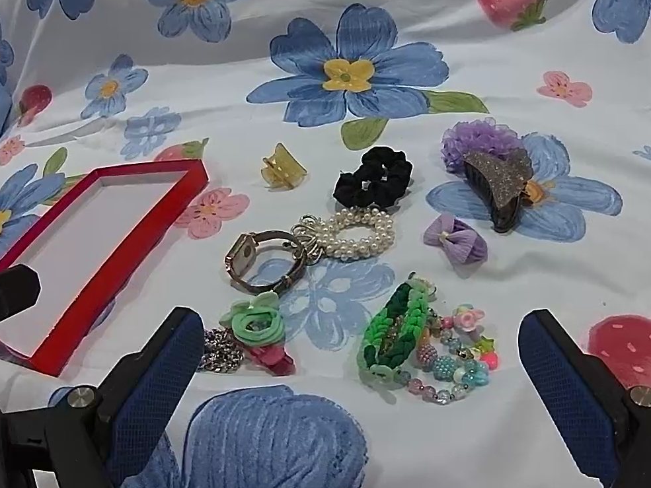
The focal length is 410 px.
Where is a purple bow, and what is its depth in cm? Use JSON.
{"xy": [456, 240], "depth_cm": 28.8}
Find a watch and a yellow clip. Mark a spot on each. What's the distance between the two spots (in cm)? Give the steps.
Watch: pixel (261, 263), depth ~ 32.3 cm
Yellow clip: pixel (284, 167), depth ~ 39.6 cm
Offset in the image plane ~ 8.3 cm
Depth offset = 39.6 - 32.3 = 7.3 cm
Total distance = sqrt(offset in the image plane**2 + depth offset**2) = sqrt(8.3**2 + 7.3**2) = 11.1 cm
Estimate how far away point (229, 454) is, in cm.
16.8
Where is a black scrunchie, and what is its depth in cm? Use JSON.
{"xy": [373, 177], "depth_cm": 36.6}
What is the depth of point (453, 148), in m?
0.388
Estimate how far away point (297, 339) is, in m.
0.258
